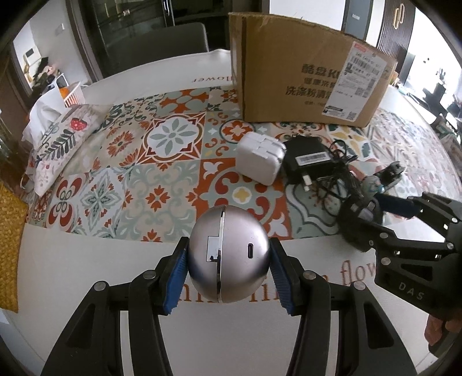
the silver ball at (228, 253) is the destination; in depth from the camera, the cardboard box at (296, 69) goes closer
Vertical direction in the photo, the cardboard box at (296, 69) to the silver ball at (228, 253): down.
